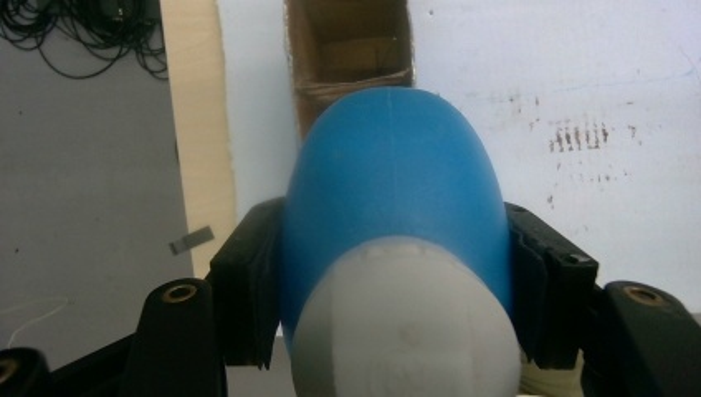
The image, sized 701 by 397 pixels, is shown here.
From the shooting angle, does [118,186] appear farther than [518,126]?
Yes

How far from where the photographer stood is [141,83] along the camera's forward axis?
1.16m

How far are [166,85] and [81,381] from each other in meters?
1.29

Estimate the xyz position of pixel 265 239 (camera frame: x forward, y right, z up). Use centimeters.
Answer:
(8.3, -2.0, -0.9)

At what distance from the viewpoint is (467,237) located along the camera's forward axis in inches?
3.14

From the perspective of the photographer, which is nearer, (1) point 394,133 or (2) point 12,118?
(1) point 394,133

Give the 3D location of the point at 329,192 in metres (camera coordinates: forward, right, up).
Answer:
(0.083, -0.005, 0.001)

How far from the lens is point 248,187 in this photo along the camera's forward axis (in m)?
0.49

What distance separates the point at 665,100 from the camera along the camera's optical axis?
44.2 centimetres

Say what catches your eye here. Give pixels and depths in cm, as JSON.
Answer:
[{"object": "box", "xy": [351, 50], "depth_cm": 45.8}]

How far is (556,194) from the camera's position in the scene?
1.514ft

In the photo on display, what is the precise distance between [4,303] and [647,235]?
72.60 inches

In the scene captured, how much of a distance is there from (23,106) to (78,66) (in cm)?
24.4

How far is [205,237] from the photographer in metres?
0.52

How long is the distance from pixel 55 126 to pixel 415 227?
153.7 cm

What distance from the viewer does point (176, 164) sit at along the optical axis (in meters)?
1.17

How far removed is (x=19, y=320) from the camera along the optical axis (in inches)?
50.26

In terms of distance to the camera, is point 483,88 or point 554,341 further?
point 483,88
